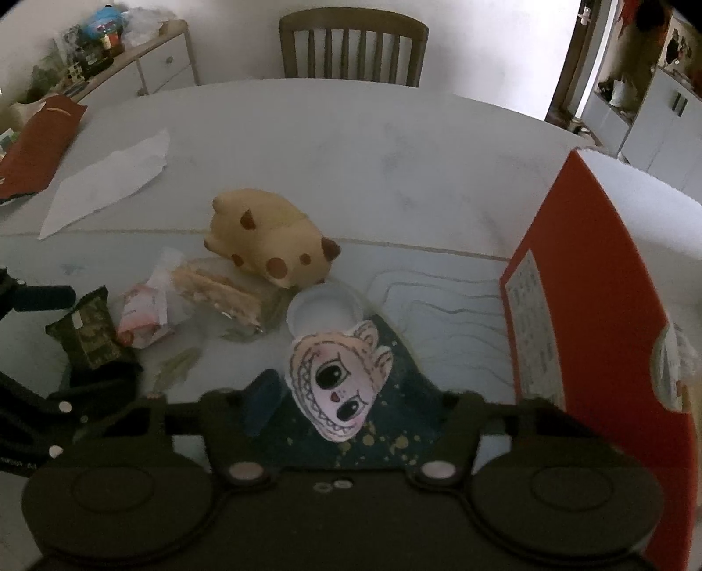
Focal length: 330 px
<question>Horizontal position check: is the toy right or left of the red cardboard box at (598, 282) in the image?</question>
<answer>Left.</answer>
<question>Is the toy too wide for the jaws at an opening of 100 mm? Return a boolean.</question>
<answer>False</answer>
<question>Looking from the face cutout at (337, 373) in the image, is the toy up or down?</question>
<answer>Up.</answer>
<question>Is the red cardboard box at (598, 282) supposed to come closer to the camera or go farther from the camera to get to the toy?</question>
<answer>Farther.</answer>
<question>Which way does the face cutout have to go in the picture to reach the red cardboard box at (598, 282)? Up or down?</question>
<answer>Up.</answer>
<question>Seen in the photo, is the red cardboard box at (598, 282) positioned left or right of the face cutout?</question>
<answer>Right.</answer>
